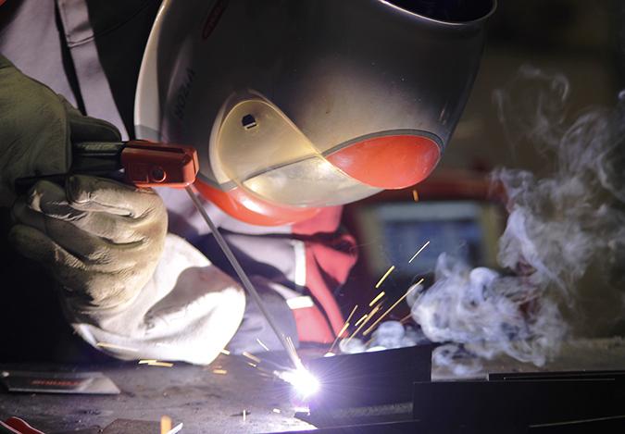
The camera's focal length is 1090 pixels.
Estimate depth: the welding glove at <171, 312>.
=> 1332 mm
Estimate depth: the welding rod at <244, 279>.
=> 1284 mm
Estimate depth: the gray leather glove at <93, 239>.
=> 1217 mm
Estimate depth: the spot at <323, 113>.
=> 1150 mm
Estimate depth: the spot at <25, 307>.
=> 1380 mm
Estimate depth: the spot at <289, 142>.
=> 1194 mm
